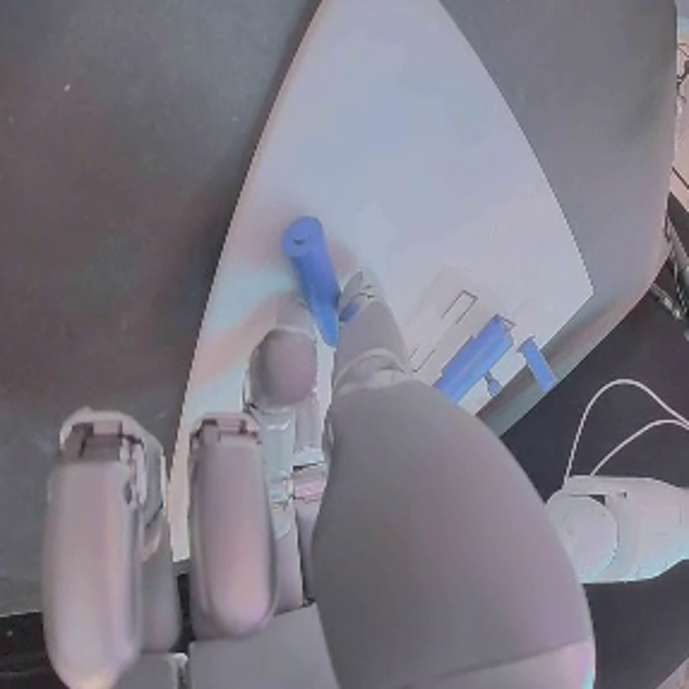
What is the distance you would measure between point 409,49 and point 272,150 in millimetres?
48

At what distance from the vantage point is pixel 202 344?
12.4cm

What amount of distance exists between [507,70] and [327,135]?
0.075 metres

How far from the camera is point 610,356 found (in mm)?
580

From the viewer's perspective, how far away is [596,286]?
30.8 centimetres

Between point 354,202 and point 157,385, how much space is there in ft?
0.329

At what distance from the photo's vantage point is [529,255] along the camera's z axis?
0.632 ft

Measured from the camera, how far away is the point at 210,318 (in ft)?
0.386

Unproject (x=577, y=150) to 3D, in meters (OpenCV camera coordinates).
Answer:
(0.129, -0.094, 0.146)

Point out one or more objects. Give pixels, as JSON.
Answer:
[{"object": "small blue peg", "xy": [308, 274]}]

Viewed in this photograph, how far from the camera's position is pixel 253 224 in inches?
4.06

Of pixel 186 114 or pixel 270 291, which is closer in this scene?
pixel 186 114

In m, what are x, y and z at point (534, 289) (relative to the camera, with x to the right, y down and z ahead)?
(0.148, -0.039, 0.229)

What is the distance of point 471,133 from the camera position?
0.115 metres

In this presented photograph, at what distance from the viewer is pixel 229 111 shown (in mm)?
78

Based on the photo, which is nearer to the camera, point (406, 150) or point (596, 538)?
point (406, 150)

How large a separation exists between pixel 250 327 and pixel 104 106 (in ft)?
0.279

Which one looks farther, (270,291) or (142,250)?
(270,291)
